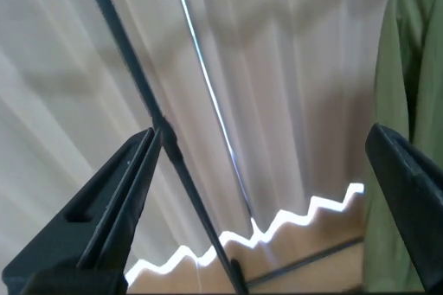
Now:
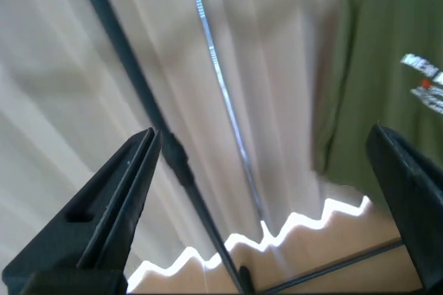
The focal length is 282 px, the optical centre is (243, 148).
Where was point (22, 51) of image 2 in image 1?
[35, 56]
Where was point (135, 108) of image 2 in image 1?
[132, 107]
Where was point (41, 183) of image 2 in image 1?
[45, 179]
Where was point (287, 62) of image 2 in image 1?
[266, 65]
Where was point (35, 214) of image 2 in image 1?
[38, 210]
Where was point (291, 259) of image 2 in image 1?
[278, 253]
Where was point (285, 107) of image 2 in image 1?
[266, 106]
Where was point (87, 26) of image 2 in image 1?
[91, 35]
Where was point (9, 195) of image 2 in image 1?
[15, 191]
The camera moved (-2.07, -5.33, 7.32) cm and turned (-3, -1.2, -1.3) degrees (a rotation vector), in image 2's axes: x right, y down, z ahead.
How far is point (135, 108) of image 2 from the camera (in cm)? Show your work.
In image 1: (132, 107)
Lens distortion: small
With the camera's turn undone = (132, 107) rotated by (3, 1.2, 1.3) degrees = (139, 90)
Parallax in y = 90 - 108 = -18 px
Pixels from centre = 90 - 148 = -58 px
Depth = (focal length * move down - pixels from centre * move ahead) / parallax = (282 * (-5.33) - (-58) * 7.32) / (-18) = (-1503.06 - (-424.56)) / (-18) = -1078.5 / (-18) = 59.9 cm
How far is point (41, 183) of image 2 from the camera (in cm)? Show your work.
In image 1: (45, 179)
Lens distortion: small
With the camera's turn undone = (45, 179) rotated by (3, 1.2, 1.3) degrees = (54, 159)
Parallax in y = 159 - 183 = -24 px
Pixels from centre = 159 - 148 = 11 px
Depth = (focal length * move down - pixels from centre * move ahead) / parallax = (282 * (-5.33) - 11 * 7.32) / (-24) = (-1503.06 - 80.52) / (-24) = -1583.58 / (-24) = 66.0 cm
